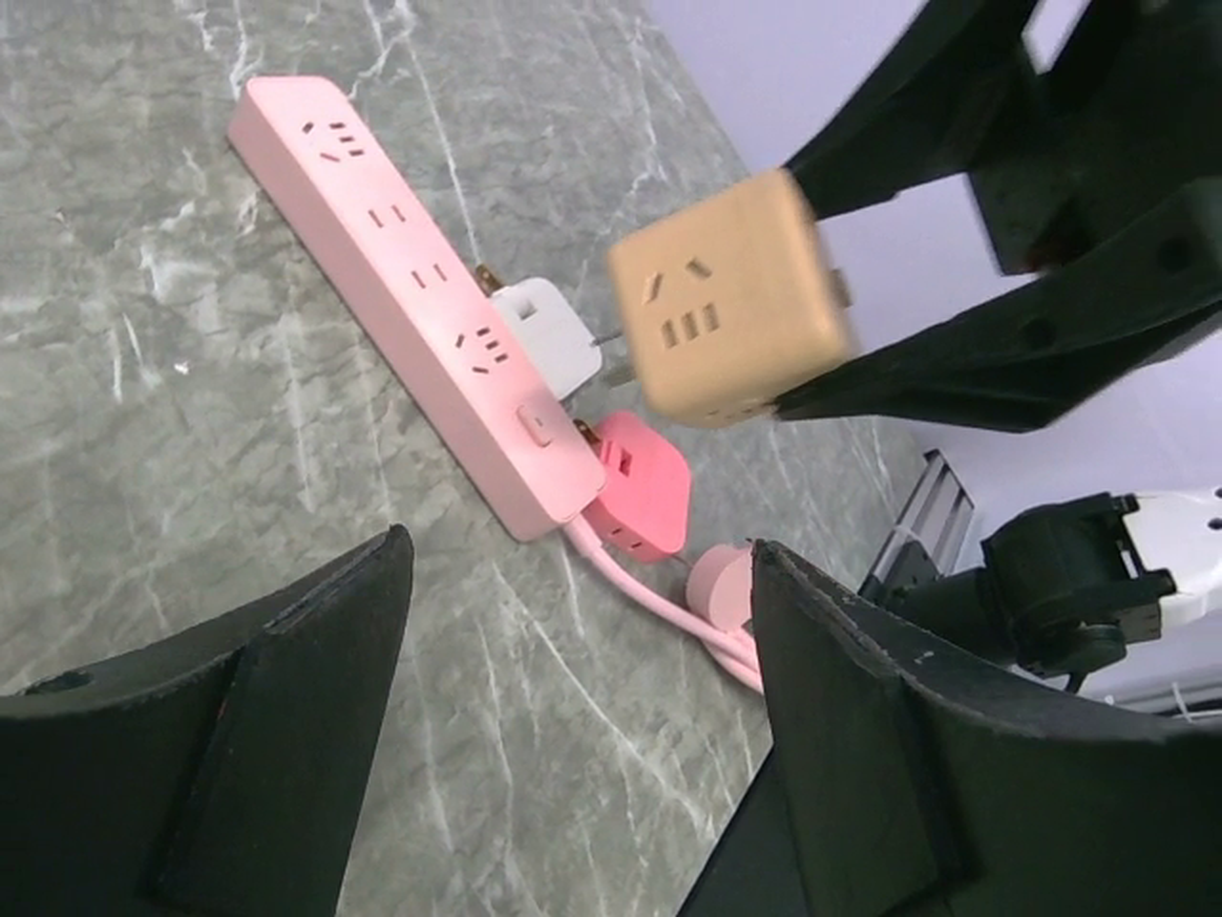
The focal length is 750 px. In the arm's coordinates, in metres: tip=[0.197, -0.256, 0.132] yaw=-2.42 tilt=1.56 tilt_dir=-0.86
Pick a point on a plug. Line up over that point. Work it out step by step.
Plug: pixel (728, 287)
Where the gripper would land: (313, 707)
Gap right in the picture ≈ 0.028 m
Gap up in the picture ≈ 0.083 m
Picture right, in the arm's axes = (cos(yaw), sin(yaw)) = (cos(-2.42), sin(-2.42)) = (-0.751, -0.661)
Picture up, in the arm's axes = (-sin(yaw), cos(yaw)) = (0.661, -0.751)
Move = gap right × picture right + gap up × picture up = 0.028 × (-0.751, -0.661) + 0.083 × (0.661, -0.751) = (0.034, -0.081) m
New position = tip + move = (0.197, -0.256) + (0.034, -0.081) = (0.231, -0.337) m
Distance to move = √(0.034² + (-0.081)²) = 0.088 m
Lined up already (within 0.02 m)? 0.088 ≥ 0.02, so no
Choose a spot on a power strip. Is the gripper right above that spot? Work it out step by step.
Power strip: pixel (298, 134)
Where the gripper would land: (313, 707)
Gap right in the picture ≈ -0.073 m
Gap up in the picture ≈ 0.185 m
Picture right, in the arm's axes = (cos(yaw), sin(yaw)) = (cos(-2.42), sin(-2.42)) = (-0.751, -0.661)
Picture up, in the arm's axes = (-sin(yaw), cos(yaw)) = (0.661, -0.751)
Move = gap right × picture right + gap up × picture up = -0.073 × (-0.751, -0.661) + 0.185 × (0.661, -0.751) = (0.177, -0.091) m
New position = tip + move = (0.197, -0.256) + (0.177, -0.091) = (0.374, -0.347) m
Distance to move = √(0.177² + (-0.091)²) = 0.199 m
Lined up (within 0.02 m)? 0.199 ≥ 0.02, so no
